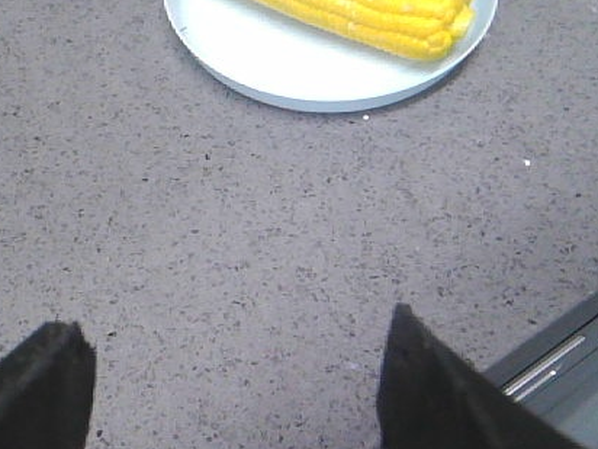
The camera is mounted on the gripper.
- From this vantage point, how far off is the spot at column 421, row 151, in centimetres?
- Approx. 35.8 centimetres
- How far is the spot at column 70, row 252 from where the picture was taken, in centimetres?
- Approx. 32.1 centimetres
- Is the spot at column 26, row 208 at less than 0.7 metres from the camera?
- Yes
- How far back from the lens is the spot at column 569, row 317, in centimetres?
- Approx. 31.4 centimetres
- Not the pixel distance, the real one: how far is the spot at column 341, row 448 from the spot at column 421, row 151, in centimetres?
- Approx. 15.2 centimetres
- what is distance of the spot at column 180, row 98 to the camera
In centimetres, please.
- Approx. 37.4 centimetres
